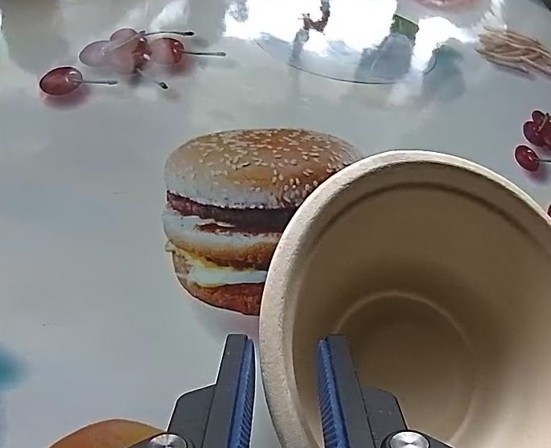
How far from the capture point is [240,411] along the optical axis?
91mm

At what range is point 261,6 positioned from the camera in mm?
255

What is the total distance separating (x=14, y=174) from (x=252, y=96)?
11.0 cm

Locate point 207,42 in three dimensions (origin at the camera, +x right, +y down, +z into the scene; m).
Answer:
(-0.033, -0.089, 0.231)

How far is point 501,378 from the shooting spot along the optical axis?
163 millimetres

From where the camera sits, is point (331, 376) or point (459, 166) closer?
point (331, 376)

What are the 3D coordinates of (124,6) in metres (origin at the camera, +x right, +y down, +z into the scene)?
(-0.078, -0.112, 0.230)

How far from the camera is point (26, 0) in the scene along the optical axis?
0.217 metres

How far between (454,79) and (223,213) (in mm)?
168

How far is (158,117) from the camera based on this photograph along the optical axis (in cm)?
20.2

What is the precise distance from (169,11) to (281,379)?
0.654 feet

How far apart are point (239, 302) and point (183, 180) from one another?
2.09 inches

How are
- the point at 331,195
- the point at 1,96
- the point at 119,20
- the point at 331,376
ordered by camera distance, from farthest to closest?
1. the point at 119,20
2. the point at 1,96
3. the point at 331,195
4. the point at 331,376

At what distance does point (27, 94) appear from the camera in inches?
7.50

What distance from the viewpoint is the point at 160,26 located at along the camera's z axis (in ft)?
0.751

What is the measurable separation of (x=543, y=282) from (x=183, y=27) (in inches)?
7.86

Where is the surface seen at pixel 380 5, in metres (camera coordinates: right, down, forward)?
(0.066, -0.138, 0.286)

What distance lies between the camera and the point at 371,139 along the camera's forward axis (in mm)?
226

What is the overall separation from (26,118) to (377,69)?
0.580ft

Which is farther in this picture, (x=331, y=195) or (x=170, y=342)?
(x=170, y=342)

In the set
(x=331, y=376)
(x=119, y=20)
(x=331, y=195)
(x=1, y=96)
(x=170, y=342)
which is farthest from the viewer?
(x=119, y=20)

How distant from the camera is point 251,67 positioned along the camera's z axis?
0.229 meters
